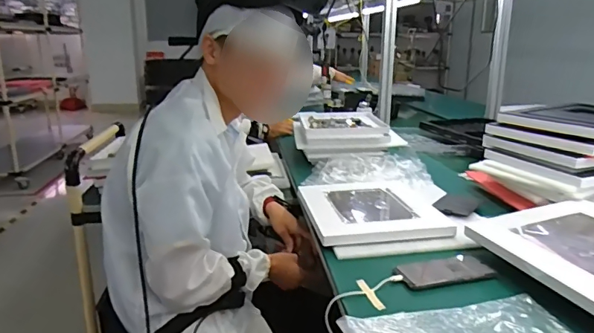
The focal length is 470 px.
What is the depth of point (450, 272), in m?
0.74
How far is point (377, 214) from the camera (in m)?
0.98
